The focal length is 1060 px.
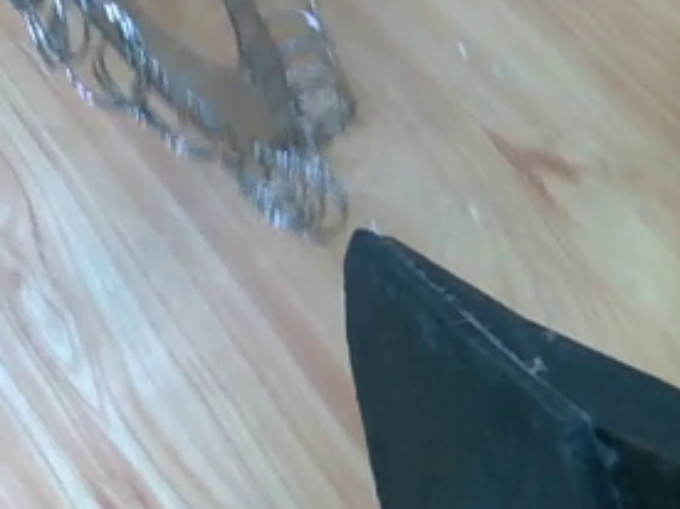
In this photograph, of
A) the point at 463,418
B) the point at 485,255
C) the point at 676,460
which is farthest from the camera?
the point at 485,255

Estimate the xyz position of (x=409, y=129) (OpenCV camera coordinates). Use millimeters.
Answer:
(17, -34, 296)

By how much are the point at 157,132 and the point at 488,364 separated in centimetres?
21.3

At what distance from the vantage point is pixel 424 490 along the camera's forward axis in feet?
0.398

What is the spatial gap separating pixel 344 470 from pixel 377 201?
0.070 meters

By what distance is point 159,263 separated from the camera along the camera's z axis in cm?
29.5

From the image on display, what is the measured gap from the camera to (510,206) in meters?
0.292

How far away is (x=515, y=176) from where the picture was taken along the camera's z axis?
292mm

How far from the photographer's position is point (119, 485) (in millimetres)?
287

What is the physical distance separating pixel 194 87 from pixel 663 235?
0.125m

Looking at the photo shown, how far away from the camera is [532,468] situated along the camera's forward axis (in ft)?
0.307

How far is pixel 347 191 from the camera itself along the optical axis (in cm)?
29.4

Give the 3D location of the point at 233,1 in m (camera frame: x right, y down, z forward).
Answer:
(-0.030, -0.073, 0.303)

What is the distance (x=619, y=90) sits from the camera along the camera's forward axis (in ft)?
0.964

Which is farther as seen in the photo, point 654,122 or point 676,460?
point 654,122

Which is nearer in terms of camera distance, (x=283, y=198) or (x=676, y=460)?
(x=676, y=460)

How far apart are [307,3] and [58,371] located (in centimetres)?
12.5

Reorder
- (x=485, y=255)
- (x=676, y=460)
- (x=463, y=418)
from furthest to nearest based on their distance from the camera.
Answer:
(x=485, y=255) → (x=463, y=418) → (x=676, y=460)

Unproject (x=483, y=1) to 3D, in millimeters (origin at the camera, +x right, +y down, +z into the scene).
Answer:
(38, -69, 299)

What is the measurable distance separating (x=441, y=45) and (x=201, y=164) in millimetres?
72

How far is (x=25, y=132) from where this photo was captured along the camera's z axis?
302 millimetres

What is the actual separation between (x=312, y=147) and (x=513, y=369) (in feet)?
0.663

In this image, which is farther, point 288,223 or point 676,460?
point 288,223
